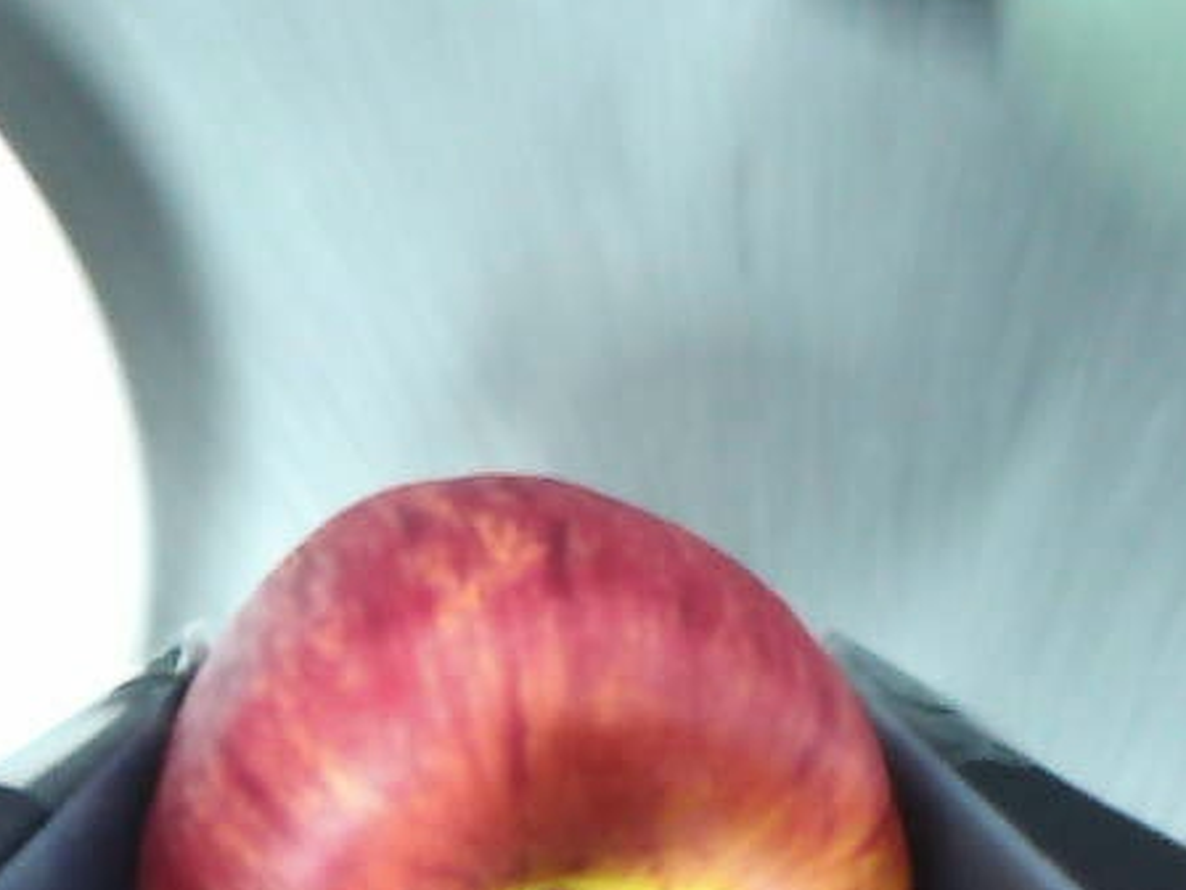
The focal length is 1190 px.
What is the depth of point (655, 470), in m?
0.211
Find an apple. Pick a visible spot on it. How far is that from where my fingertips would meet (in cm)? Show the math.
Where the fingertips would meet: pixel (515, 669), depth ≈ 13.4 cm
Apple: pixel (509, 732), depth ≈ 8.7 cm
Ahead = object depth - fingertip depth = 8.7 - 13.4 = -4.7 cm
Right of the fingertips ≈ 0.0 cm
Down from the fingertips ≈ -0.4 cm
Distance = √(ahead² + right² + down²) = √((-4.7)² + 0.0² + (-0.4)²) = 4.7 cm
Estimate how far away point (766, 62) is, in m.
0.205
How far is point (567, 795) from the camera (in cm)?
8.8
